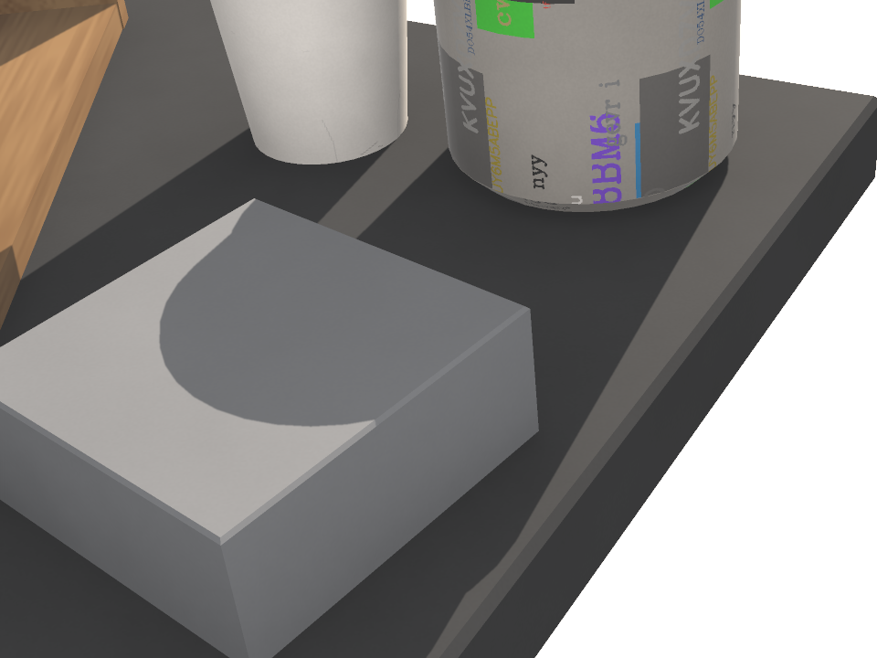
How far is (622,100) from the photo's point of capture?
35.4 cm

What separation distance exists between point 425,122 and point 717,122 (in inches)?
3.84

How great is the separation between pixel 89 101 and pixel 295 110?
0.094 m

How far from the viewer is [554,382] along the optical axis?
1.050 feet

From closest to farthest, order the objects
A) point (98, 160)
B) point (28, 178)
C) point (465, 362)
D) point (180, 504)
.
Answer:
1. point (180, 504)
2. point (465, 362)
3. point (28, 178)
4. point (98, 160)

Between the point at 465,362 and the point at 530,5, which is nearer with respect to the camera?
the point at 465,362

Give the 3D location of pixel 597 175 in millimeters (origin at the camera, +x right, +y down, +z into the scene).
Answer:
(41, -40, 366)

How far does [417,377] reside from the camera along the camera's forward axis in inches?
10.64

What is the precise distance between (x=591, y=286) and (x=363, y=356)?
91 mm

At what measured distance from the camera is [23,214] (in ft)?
1.271

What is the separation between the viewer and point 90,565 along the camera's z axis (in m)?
0.286

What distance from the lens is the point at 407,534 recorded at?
280 mm

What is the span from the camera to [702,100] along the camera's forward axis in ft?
1.195

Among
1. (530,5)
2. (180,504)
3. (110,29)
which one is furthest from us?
(110,29)

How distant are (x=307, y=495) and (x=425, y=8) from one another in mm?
2577

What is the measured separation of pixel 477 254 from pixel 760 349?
56.84 inches

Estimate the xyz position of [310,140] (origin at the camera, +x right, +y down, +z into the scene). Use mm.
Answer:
(-37, -55, 411)

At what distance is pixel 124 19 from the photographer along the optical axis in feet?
1.700

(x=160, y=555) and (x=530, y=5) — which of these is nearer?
(x=160, y=555)

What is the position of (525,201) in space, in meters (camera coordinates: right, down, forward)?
(0.023, -0.034, 0.380)

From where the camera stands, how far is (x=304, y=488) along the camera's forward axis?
0.251 meters

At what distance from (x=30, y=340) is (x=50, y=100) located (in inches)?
6.85

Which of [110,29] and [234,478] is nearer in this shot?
[234,478]
